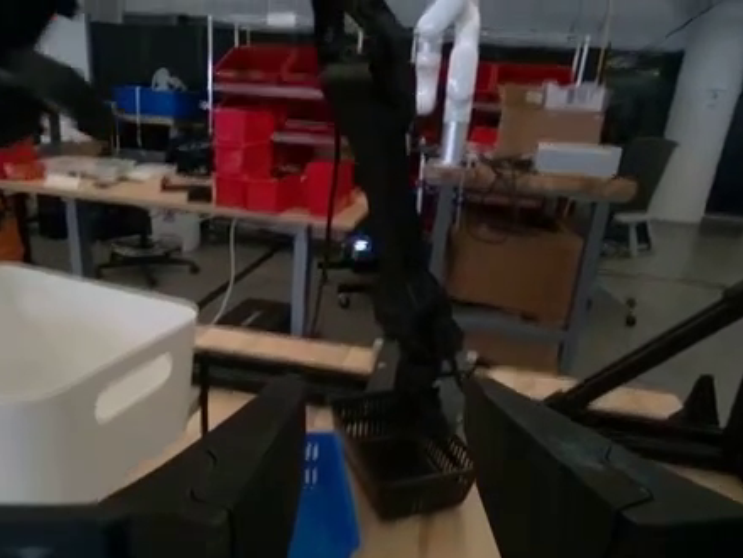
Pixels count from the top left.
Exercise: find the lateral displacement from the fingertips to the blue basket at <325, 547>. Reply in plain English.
Just about 25mm left.
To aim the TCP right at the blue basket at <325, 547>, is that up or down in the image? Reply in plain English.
Go down to aim at the blue basket at <325, 547>.
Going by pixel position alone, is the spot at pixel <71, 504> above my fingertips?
No.
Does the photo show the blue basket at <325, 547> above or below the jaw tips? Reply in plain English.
The blue basket at <325, 547> appears below the jaw tips in the photo.
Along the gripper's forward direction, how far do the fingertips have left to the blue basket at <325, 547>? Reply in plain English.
I'd say 220mm.
